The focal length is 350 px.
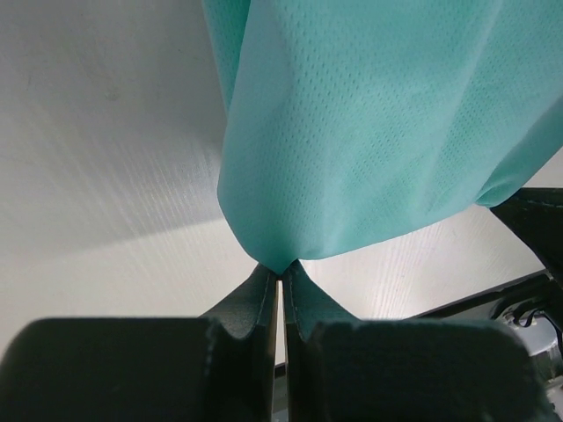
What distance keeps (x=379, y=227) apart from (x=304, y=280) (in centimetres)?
5.9

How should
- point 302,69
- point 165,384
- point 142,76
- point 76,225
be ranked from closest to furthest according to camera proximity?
point 165,384
point 302,69
point 142,76
point 76,225

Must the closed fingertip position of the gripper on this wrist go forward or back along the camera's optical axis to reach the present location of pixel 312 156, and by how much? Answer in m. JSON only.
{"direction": "back", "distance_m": 0.049}

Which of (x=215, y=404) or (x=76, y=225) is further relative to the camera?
(x=76, y=225)

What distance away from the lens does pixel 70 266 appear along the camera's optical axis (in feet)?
0.522

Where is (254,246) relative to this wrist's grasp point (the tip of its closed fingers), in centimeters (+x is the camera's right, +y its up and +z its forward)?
(-0.7, 0.7, -2.2)

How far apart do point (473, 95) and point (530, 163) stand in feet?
0.202

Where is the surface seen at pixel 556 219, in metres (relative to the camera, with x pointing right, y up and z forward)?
(0.129, 0.000, 0.155)

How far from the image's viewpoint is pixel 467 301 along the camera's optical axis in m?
0.384

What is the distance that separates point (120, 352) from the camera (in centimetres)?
3.1

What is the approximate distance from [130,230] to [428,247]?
20.6 cm

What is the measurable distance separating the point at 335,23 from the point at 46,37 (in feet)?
0.256

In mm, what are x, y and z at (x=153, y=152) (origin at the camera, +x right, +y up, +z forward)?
(-47, 25, 129)

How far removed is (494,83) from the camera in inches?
4.38

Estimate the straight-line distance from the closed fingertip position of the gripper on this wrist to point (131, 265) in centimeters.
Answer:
7.4

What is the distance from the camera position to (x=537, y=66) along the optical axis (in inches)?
4.30

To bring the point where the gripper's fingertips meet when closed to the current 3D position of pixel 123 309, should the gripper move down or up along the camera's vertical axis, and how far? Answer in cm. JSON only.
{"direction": "down", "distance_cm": 3.4}

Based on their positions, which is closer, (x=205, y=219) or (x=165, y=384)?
(x=165, y=384)

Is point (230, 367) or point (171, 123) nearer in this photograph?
point (230, 367)

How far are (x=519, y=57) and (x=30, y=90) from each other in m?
0.149

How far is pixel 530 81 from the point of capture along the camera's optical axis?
113mm

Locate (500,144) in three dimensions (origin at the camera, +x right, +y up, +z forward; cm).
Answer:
(8.8, 3.0, 13.3)

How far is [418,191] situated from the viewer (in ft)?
0.453

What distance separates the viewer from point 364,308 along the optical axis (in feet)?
1.000

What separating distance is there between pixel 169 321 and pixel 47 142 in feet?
0.363

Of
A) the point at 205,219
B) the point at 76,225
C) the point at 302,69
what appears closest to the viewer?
the point at 302,69

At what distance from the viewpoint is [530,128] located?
0.437ft
